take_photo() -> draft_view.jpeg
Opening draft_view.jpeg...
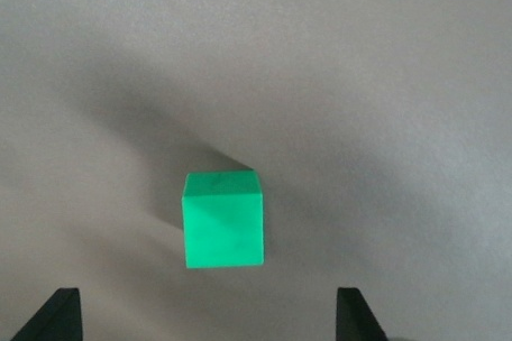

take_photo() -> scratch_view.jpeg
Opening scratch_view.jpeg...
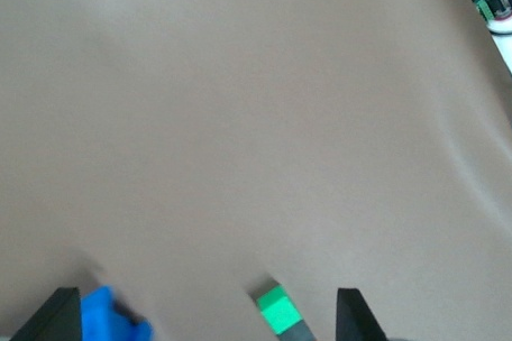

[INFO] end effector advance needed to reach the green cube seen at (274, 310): 35 cm.
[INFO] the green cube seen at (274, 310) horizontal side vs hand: Right.
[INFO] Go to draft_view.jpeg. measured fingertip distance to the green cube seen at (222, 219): 4 cm.
